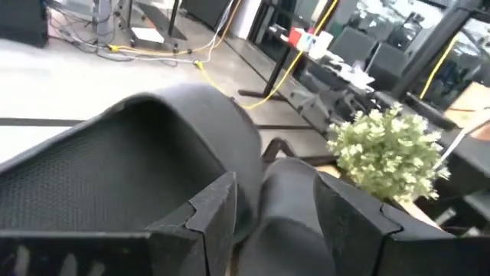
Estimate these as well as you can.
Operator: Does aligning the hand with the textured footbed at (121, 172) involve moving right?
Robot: nope
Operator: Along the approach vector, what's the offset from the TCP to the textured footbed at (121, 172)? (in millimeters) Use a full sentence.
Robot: Only counting the approach direction, the textured footbed at (121, 172) is forward of the fingertip plane by 35 mm.
